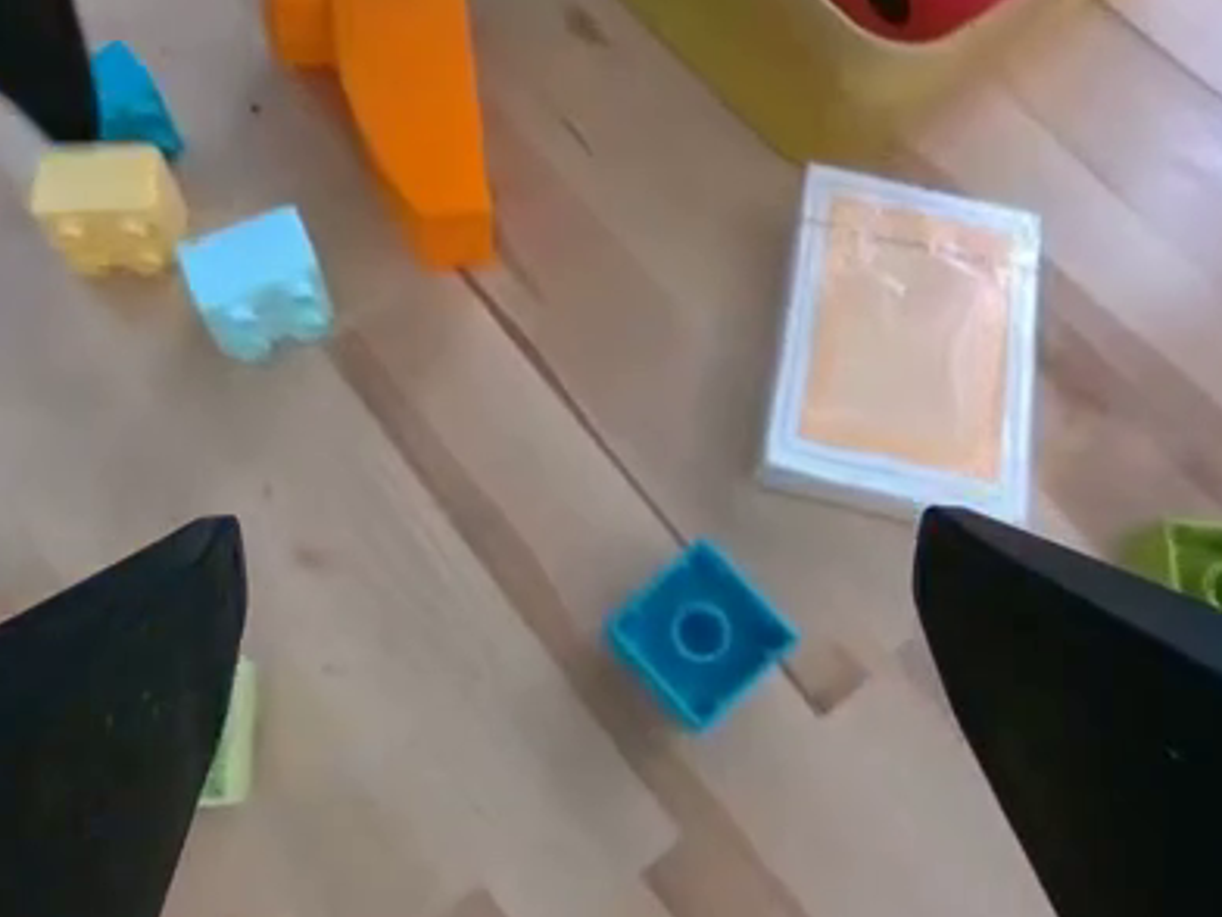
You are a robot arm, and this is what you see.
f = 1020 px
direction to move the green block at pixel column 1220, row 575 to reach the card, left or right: left
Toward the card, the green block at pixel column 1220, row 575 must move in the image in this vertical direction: up.
